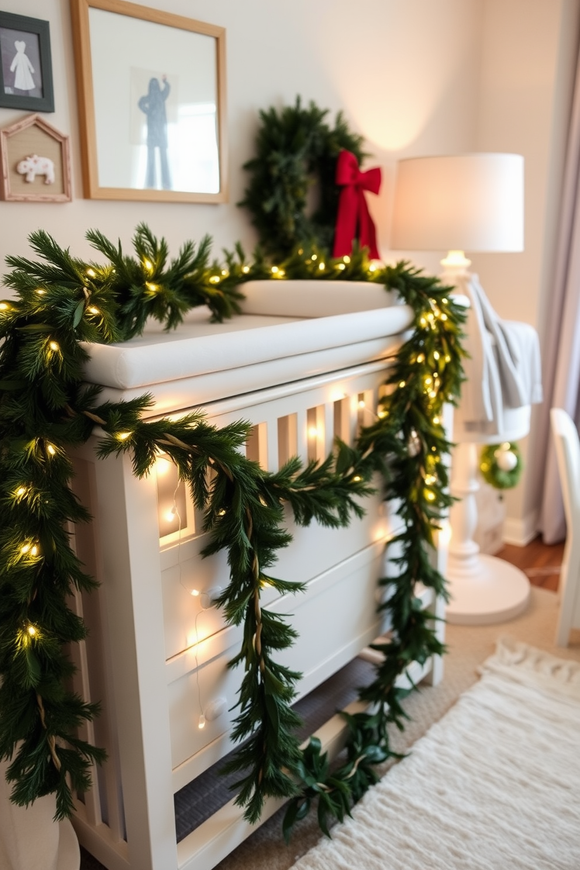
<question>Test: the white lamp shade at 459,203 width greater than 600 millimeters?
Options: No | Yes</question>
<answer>No</answer>
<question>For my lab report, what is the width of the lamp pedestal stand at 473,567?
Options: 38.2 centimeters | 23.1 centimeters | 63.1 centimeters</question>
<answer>23.1 centimeters</answer>
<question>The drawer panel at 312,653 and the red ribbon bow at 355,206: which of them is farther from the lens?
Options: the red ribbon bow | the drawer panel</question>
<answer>the red ribbon bow</answer>
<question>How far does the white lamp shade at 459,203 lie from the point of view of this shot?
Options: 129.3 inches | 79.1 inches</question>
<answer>129.3 inches</answer>
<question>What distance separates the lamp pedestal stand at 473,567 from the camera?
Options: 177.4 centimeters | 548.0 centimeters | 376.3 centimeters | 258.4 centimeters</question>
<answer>376.3 centimeters</answer>
